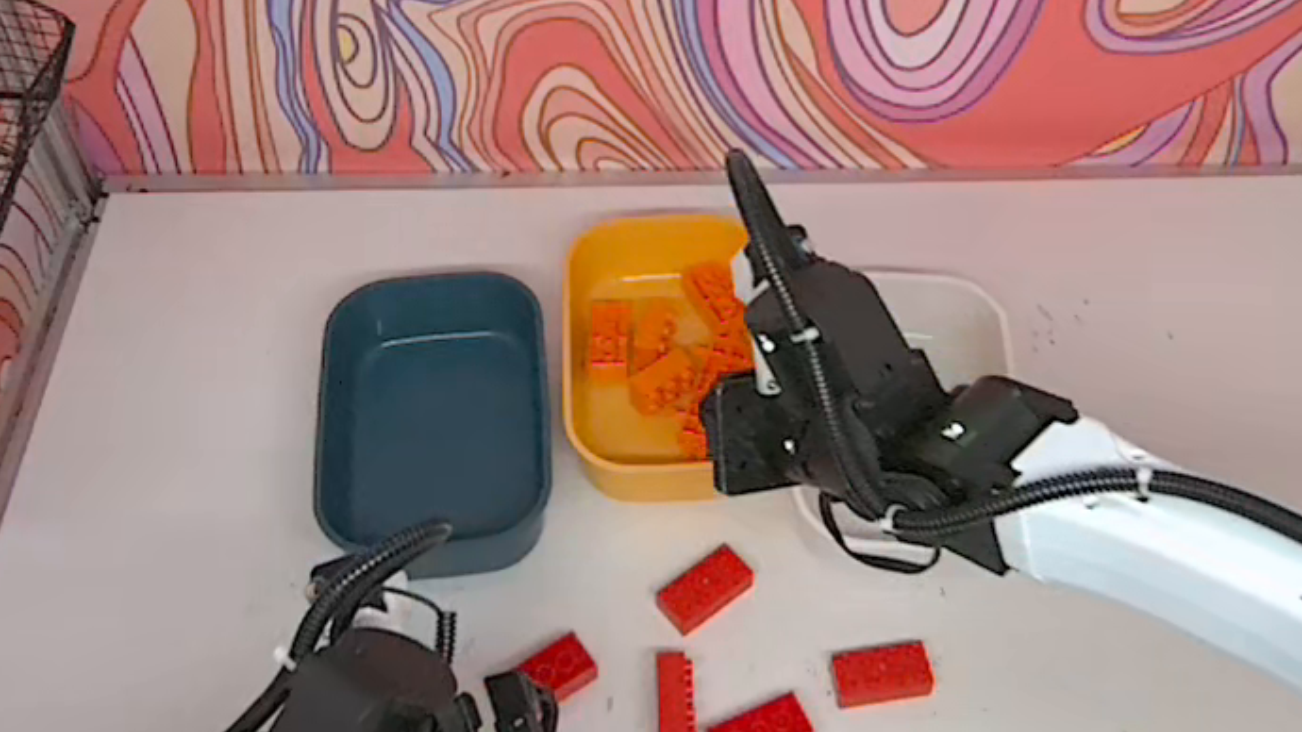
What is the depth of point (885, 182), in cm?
128.4
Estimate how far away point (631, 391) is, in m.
1.081
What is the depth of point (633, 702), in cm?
92.5
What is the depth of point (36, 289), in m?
1.218
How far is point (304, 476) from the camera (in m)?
0.965
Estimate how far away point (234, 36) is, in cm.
117.2
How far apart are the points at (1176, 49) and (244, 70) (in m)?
0.804
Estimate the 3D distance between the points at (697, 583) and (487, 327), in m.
0.272
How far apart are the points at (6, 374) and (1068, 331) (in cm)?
88.7
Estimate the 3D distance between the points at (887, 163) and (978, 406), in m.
0.668
